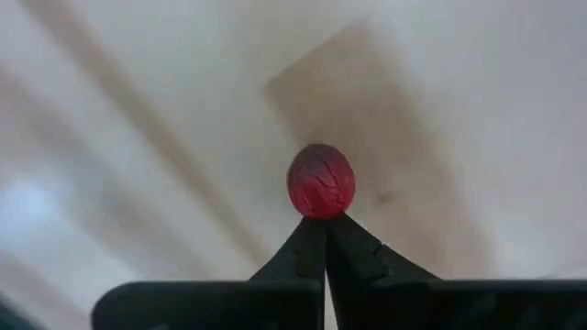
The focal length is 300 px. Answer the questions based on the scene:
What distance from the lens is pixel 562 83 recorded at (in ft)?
0.332

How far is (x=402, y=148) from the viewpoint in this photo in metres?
0.108

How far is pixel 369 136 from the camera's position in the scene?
10.6 centimetres

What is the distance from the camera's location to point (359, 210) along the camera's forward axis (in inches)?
4.61

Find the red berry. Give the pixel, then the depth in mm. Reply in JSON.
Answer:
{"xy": [321, 181], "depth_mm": 97}

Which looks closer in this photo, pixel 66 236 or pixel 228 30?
pixel 228 30

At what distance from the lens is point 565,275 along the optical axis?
0.133 meters

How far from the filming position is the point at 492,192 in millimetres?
116

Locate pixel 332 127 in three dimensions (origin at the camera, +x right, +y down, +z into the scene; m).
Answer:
(0.013, -0.014, 0.104)

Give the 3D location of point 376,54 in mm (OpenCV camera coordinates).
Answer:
(26, -36, 96)

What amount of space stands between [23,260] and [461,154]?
178mm

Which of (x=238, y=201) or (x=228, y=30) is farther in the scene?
(x=238, y=201)

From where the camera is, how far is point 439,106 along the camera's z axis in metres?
0.103

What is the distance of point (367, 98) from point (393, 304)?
70mm

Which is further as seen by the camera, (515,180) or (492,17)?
(515,180)

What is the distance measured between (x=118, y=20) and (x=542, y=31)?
0.133 metres

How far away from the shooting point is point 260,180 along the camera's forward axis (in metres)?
0.111

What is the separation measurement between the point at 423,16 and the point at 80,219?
0.466ft
